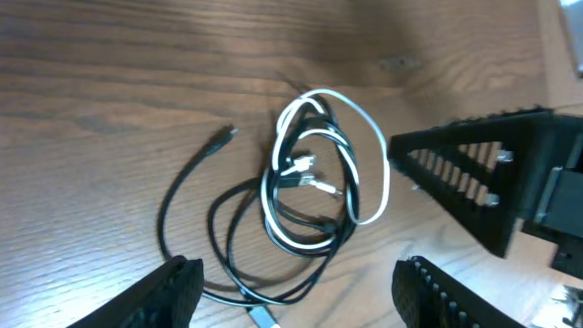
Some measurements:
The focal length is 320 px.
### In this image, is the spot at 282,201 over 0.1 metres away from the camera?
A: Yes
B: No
A

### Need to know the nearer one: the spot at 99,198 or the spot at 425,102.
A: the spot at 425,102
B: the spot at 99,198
B

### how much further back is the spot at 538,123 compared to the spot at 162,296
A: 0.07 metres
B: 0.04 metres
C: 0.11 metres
B

